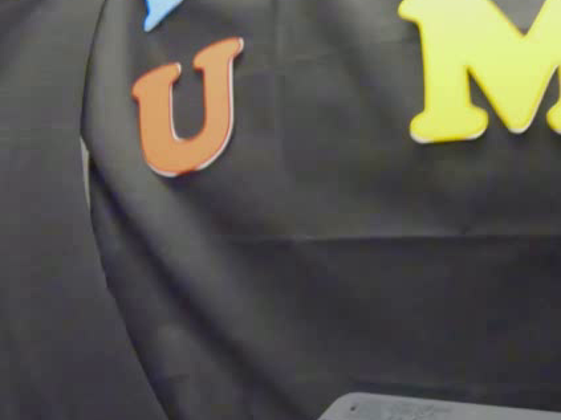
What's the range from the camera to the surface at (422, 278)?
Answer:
66.2 cm
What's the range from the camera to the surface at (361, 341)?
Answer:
75.1 cm
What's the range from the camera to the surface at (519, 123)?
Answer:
53.9 cm
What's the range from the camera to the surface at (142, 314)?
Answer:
99.3 cm
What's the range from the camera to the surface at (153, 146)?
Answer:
89.9 cm
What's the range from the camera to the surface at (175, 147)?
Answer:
86.5 cm
